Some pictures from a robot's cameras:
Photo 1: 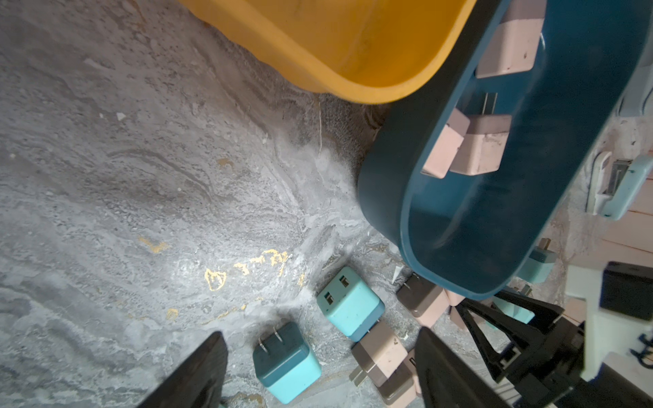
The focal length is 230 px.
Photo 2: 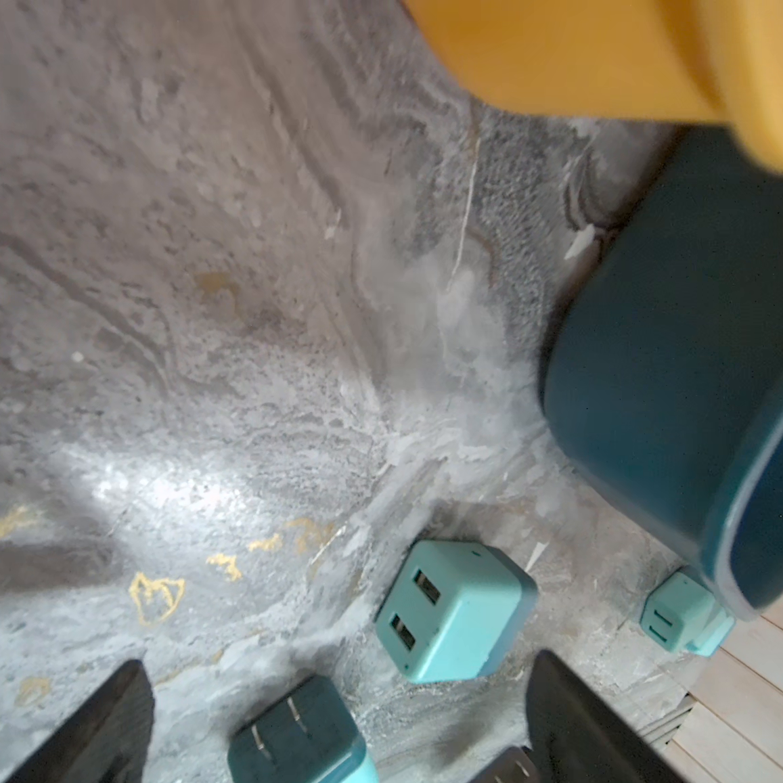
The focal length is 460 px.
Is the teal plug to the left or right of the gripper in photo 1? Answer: right
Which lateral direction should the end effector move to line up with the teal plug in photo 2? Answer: right
